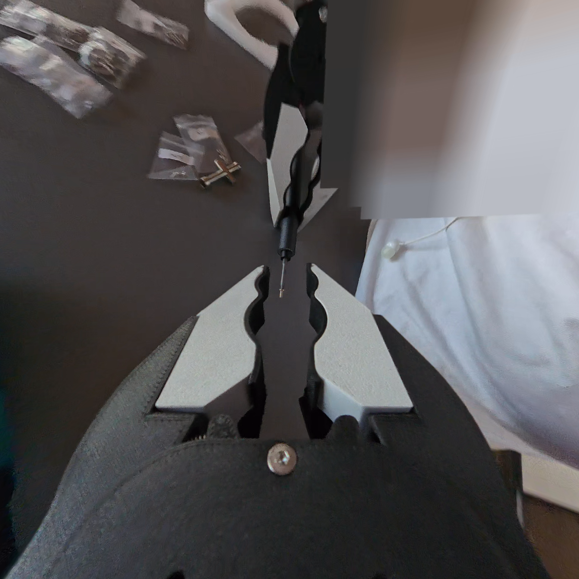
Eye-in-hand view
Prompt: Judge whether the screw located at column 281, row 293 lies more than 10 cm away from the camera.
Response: yep

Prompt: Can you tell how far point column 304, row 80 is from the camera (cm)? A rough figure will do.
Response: 18 cm

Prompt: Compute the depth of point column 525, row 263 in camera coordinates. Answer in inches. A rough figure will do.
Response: 6 in

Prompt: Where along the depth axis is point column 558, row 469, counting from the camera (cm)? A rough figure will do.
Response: 142 cm

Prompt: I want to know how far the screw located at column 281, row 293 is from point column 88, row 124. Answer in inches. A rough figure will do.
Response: 9 in

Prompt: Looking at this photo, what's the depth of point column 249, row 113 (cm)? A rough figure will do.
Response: 29 cm

